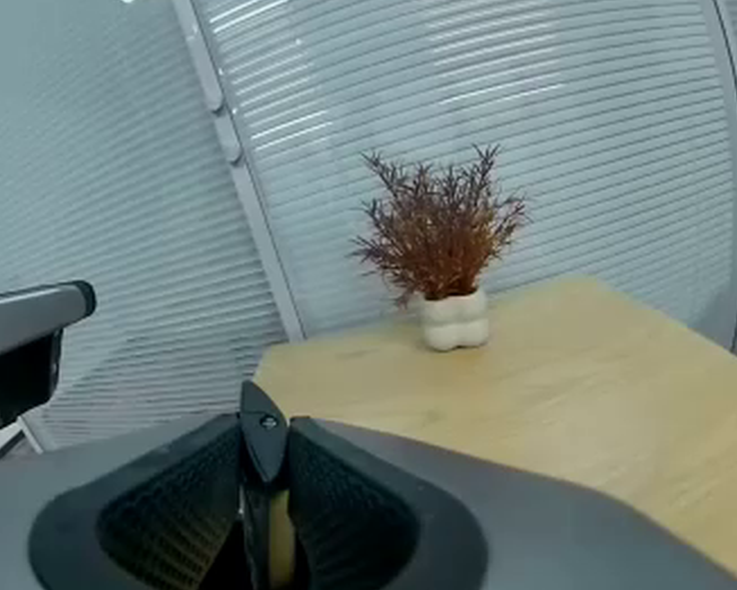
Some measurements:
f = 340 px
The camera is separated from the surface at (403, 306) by 26.4 inches.
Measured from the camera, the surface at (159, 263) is 24.3 inches away.
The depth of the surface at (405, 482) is 2.9 inches.
